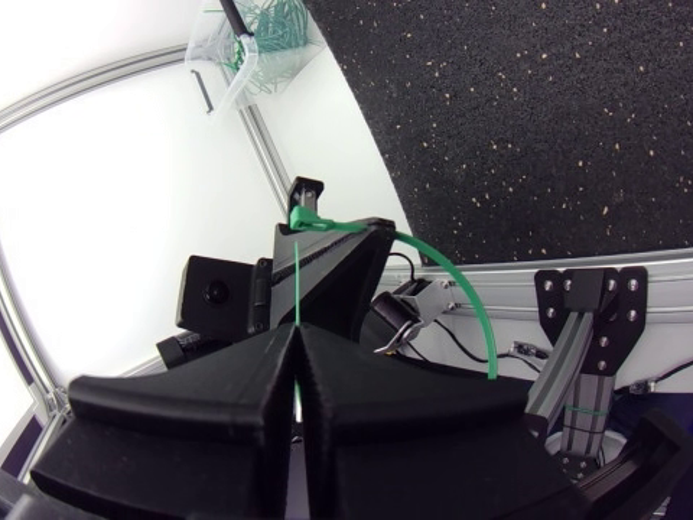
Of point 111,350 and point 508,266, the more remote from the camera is point 111,350.
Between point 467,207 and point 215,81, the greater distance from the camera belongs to point 215,81.
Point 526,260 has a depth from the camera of 15.9 inches.
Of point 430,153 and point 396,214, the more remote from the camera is point 396,214.
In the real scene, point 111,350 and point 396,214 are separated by 27.1 inches, point to point.
